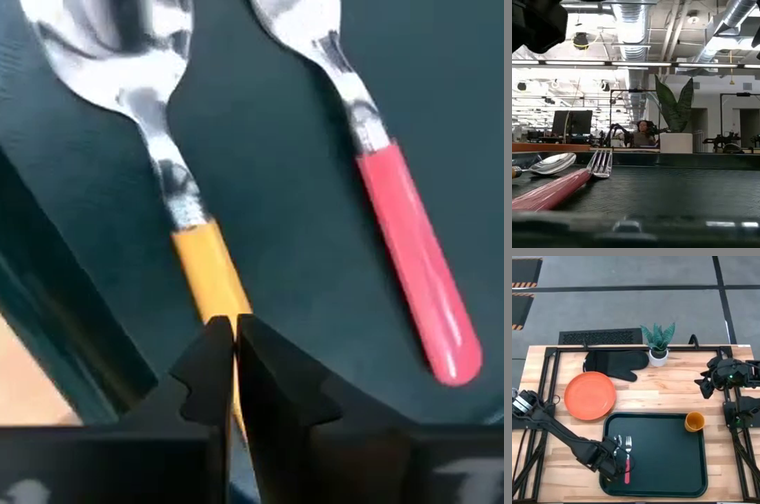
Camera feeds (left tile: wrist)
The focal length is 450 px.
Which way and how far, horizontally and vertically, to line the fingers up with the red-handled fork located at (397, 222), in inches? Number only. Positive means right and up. +2.2, +0.6
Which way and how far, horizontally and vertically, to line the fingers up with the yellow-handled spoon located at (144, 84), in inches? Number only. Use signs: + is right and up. -0.9, +2.3
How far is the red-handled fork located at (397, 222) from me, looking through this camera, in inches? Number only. 5.6
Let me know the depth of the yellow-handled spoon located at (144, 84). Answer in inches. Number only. 5.1
